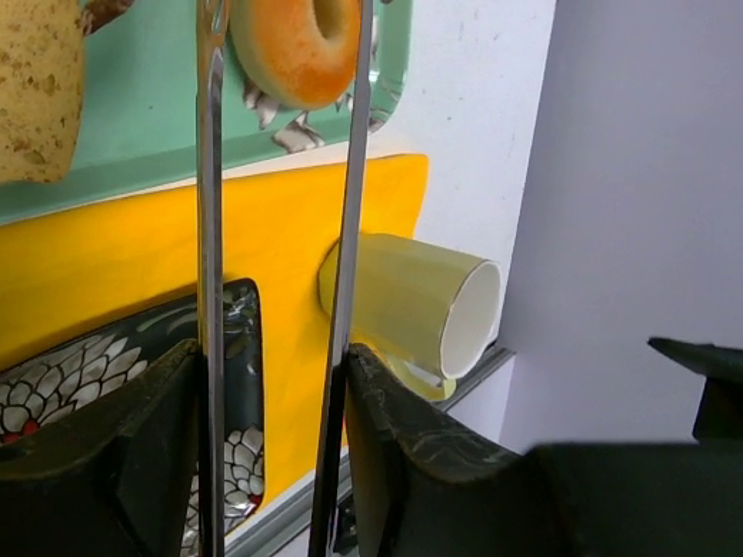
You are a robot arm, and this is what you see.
Query: Tell me if the gripper is on the right or left side of the green flowered tray at [137, 134] as shown in the photo.
Result: Right.
Query: Getting the sugared bun at [293, 27] to the green flowered tray at [137, 134] means moving it which way on screen, right or left?
Result: Left.
Query: If the sugared bun at [293, 27] is your reference, is the green flowered tray at [137, 134] up or down in this image?
Result: Down.
